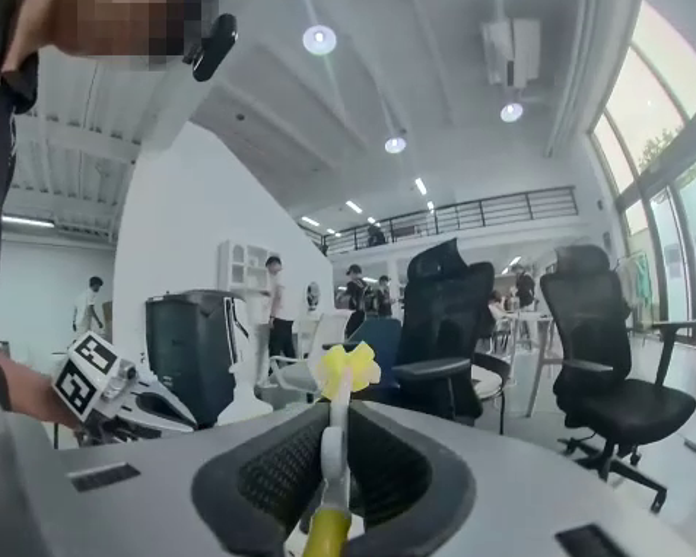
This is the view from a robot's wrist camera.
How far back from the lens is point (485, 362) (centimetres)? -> 95.8 centimetres
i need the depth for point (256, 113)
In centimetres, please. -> 458.4 centimetres
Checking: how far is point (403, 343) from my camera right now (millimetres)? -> 1064 millimetres
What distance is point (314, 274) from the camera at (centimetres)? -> 448.4 centimetres
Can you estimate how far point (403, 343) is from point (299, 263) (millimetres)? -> 3298 millimetres
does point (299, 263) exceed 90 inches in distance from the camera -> yes
